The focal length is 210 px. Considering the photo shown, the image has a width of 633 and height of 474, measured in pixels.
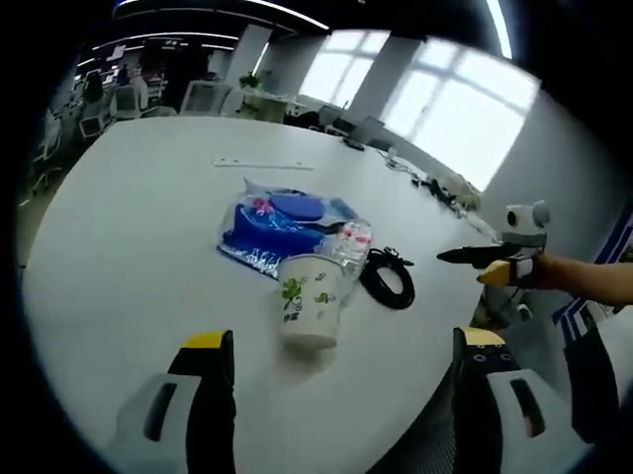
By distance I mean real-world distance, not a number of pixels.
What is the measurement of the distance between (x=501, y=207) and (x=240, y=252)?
8.030ft

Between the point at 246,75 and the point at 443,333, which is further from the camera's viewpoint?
the point at 246,75

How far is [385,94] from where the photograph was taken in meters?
2.380

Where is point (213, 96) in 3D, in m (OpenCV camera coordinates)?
(-1.059, -1.255, 1.210)

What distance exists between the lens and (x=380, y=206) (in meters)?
0.584

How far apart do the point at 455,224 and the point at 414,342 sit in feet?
2.521

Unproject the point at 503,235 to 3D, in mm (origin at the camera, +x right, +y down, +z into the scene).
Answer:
(277, -13, 268)

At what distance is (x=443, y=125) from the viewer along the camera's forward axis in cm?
202.5

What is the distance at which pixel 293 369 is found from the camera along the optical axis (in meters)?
0.176

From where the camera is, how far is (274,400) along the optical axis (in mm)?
144

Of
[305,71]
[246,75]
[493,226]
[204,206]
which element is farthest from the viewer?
[305,71]

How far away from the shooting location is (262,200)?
31.0cm

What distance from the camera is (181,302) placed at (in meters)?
0.170

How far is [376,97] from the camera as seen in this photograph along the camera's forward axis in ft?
8.158

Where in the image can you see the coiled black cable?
[388,283]

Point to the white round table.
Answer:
(129,237)

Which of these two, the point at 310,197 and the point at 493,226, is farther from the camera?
the point at 493,226

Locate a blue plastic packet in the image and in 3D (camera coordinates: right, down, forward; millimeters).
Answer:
[277, 223], at (-85, -28, 288)

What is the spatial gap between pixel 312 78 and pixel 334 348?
4716mm

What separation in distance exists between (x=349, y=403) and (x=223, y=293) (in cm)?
17.9

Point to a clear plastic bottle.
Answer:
[351, 242]
